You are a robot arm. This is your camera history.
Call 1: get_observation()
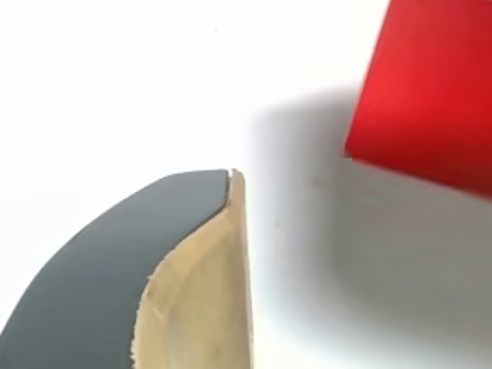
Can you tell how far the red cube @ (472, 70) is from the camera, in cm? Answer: about 13.4 centimetres
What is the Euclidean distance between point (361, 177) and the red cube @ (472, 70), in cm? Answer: about 6.7 centimetres
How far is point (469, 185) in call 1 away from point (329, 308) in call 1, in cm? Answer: about 9.0 centimetres
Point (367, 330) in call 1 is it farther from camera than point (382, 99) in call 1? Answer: yes
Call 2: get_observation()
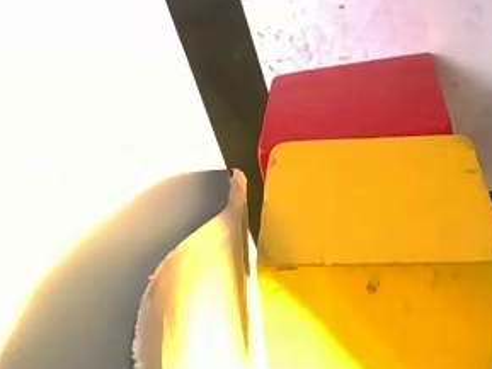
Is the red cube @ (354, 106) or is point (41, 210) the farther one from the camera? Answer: point (41, 210)
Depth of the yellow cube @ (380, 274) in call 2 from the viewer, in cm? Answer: about 10.7 centimetres
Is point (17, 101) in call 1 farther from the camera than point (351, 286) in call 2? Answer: yes
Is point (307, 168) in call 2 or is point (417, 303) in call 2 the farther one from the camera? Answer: point (307, 168) in call 2
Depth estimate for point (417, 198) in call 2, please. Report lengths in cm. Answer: about 11.8 centimetres
